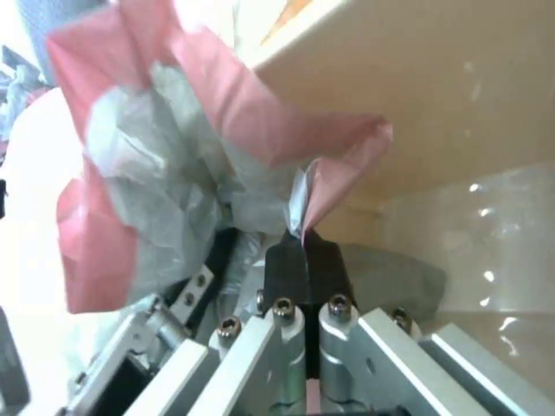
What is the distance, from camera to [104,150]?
0.136 metres

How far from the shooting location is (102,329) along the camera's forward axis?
0.384 meters
